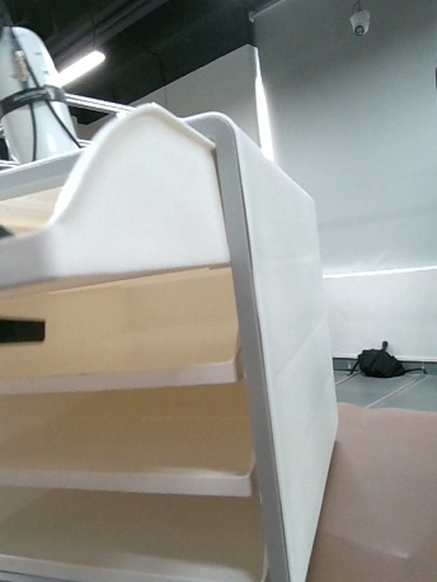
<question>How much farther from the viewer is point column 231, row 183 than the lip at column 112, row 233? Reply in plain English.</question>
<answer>Just about 0.109 m.</answer>
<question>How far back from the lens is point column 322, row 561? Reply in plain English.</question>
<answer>Looks like 0.345 m.</answer>
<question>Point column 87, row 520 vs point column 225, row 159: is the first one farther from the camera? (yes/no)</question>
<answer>Yes</answer>
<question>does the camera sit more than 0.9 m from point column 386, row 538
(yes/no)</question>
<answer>No</answer>
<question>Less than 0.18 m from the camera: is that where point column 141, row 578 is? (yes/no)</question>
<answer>No</answer>
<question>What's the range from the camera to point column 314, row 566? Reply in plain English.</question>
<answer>Looks like 0.341 m.</answer>
